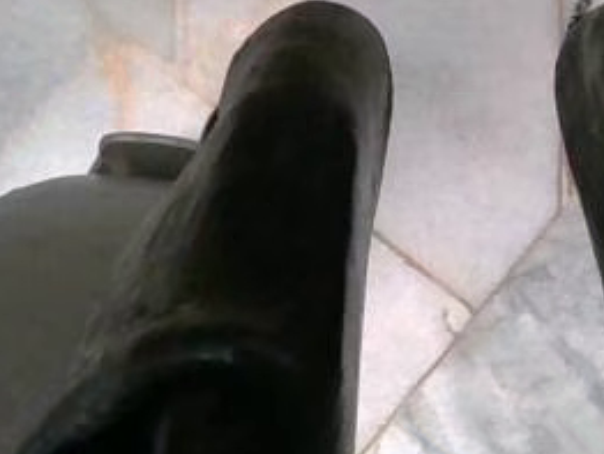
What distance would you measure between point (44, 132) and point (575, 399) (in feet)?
1.353

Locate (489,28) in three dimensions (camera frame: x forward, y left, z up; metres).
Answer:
(0.614, -0.126, 0.134)

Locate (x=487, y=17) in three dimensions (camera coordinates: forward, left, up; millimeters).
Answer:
(613, -124, 142)

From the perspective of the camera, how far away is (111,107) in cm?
63.6

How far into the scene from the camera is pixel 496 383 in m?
0.674

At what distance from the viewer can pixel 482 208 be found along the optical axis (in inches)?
25.33

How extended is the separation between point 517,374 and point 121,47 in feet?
1.168

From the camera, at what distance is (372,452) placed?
69.4 cm

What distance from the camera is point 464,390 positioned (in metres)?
0.678

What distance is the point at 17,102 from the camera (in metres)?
0.639

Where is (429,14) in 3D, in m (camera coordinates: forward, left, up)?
(0.615, -0.085, 0.143)

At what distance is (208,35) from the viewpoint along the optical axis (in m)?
0.624

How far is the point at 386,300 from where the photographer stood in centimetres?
66.9

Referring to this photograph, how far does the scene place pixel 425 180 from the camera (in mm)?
641
